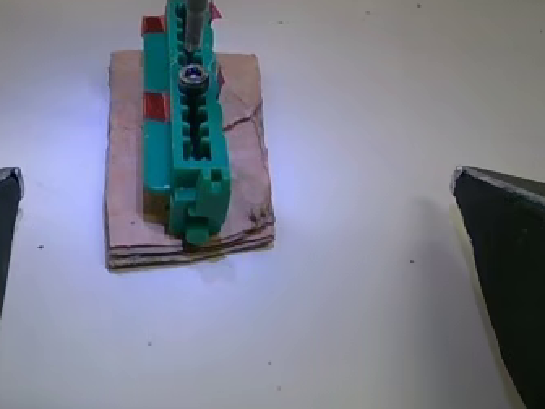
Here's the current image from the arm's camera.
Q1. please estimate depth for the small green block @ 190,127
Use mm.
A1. 103 mm, roughly.

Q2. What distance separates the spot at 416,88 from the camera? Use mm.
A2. I'd estimate 133 mm.

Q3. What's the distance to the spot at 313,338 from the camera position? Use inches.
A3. Approximately 3.8 in.

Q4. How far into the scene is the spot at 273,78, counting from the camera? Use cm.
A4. Close to 13.0 cm.

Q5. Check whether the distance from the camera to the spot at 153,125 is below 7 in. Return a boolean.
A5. true

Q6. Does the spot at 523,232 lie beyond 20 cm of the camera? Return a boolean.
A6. false

